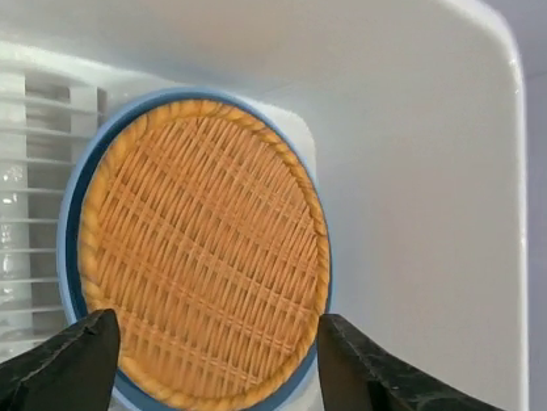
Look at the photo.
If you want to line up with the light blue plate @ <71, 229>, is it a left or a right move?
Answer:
Pretty sure it's left.
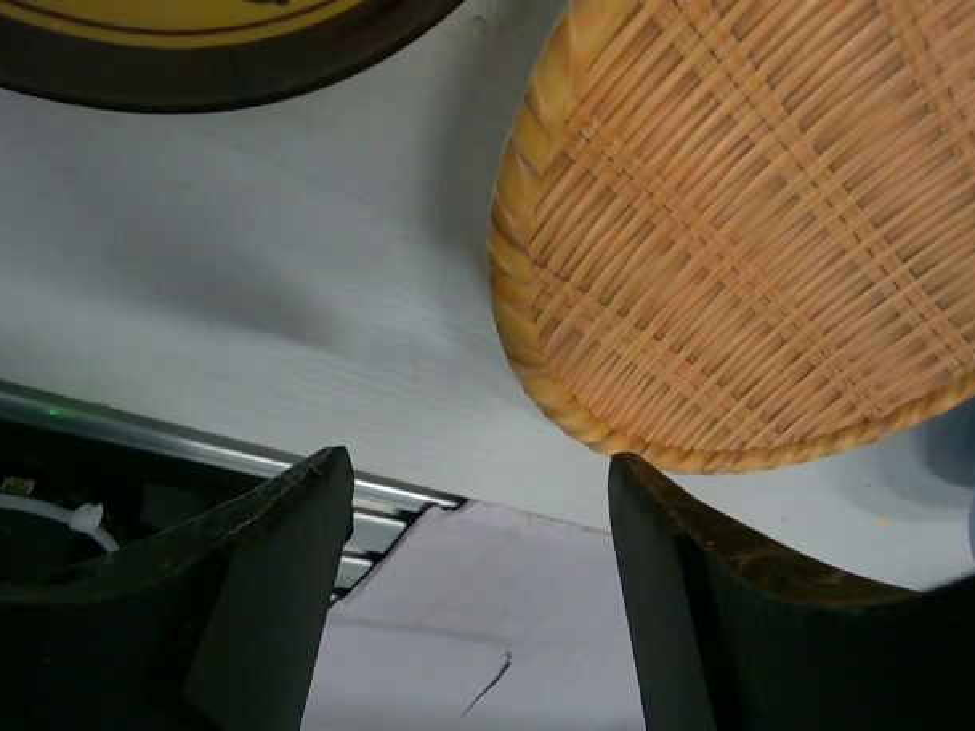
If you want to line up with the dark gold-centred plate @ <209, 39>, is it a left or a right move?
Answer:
Pretty sure it's left.
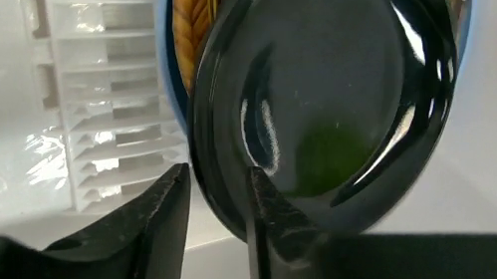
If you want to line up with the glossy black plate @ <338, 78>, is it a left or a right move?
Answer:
Pretty sure it's right.
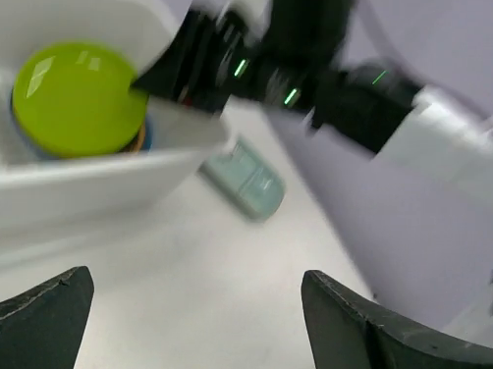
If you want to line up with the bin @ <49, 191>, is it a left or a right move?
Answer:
Pretty sure it's left.
